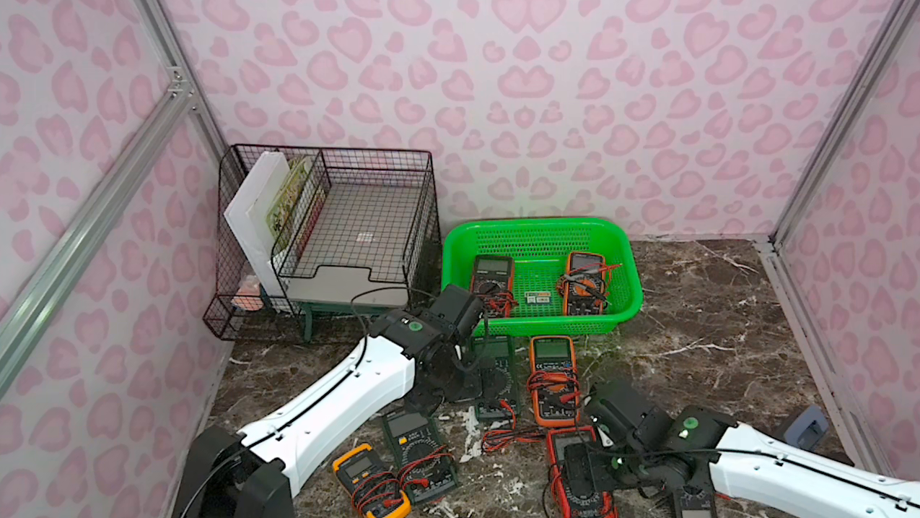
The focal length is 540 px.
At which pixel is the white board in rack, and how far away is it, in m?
(247, 212), 0.906 m
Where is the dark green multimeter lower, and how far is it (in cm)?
(421, 443), 89.3 cm
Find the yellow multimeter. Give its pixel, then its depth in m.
(374, 491), 0.826 m
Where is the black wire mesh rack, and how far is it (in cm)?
(309, 229), 103.7 cm
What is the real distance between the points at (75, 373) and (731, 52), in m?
1.138
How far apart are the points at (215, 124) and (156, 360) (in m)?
0.446
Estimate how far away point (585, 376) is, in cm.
100.8
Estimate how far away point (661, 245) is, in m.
1.227
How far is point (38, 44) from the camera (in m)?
0.676
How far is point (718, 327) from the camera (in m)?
1.080
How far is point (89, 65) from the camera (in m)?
0.758
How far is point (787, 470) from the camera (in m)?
0.509
